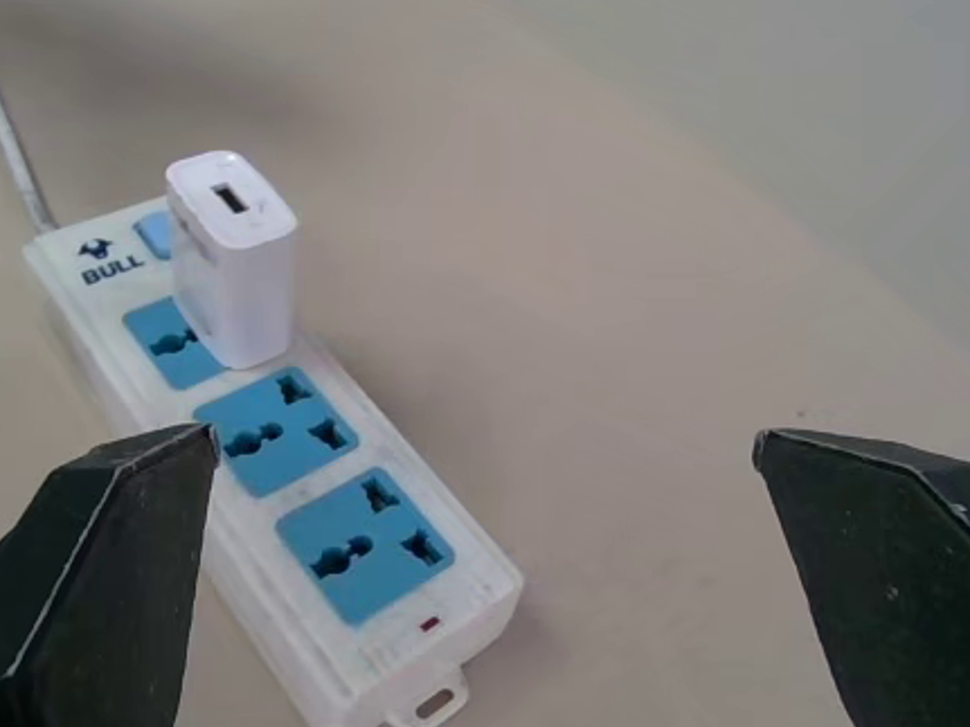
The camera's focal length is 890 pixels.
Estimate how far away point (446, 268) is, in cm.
34.5
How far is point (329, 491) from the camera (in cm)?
23.3
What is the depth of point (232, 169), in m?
0.238
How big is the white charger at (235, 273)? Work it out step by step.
Actual size ≈ 6.0 cm
Edge pixels: (227, 151), (242, 368)
Apparent size = sqrt((242 - 227)^2 + (368 - 151)^2) = 218 px
